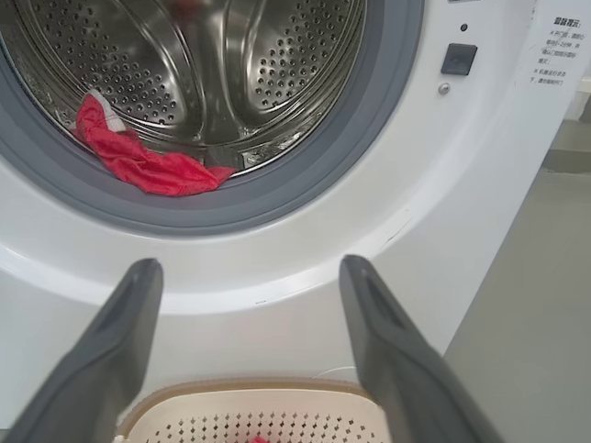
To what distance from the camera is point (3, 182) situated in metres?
0.327

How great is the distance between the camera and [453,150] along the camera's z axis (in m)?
0.377

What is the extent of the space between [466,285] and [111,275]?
1.129ft

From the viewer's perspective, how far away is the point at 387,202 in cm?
40.2

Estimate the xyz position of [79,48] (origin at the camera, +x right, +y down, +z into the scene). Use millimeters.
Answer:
(-194, -156, 377)

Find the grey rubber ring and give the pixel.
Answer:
(139,210)

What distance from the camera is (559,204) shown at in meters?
1.158

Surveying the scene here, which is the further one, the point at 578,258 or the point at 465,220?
the point at 578,258

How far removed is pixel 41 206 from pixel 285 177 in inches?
8.06

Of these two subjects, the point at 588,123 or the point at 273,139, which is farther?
the point at 588,123

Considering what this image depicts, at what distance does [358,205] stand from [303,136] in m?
0.078

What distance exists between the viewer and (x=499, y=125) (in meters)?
0.357

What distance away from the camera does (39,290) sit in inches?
14.81

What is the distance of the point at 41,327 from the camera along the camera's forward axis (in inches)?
16.01

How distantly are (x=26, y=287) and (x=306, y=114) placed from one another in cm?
29.0

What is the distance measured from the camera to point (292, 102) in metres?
0.398

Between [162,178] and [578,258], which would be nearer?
[162,178]

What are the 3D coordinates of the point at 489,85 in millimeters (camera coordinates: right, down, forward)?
(146, -102, 347)
